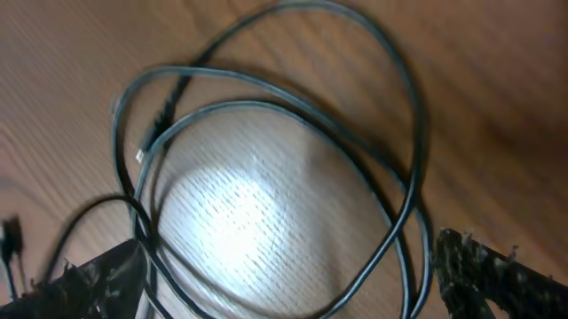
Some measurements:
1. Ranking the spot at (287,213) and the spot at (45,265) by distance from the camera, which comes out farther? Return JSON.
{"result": "spot at (45,265)"}
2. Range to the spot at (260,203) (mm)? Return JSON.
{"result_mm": 174}
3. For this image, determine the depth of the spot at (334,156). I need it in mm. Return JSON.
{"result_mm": 158}
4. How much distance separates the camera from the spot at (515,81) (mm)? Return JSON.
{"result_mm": 131}
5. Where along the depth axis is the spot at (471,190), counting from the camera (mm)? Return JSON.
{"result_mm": 141}
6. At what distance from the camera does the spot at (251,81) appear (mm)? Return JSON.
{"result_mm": 167}
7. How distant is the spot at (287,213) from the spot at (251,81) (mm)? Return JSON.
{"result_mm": 80}
